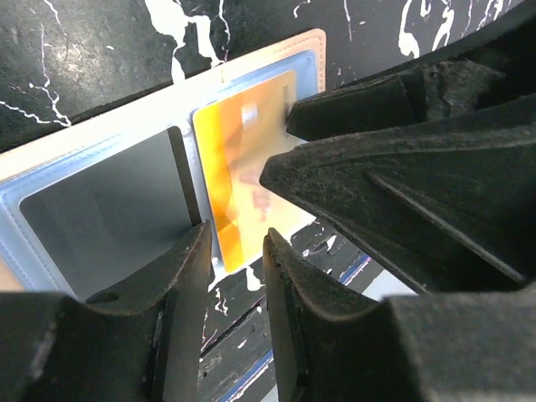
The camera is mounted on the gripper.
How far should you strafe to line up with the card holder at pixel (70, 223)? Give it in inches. left: 2.0 inches
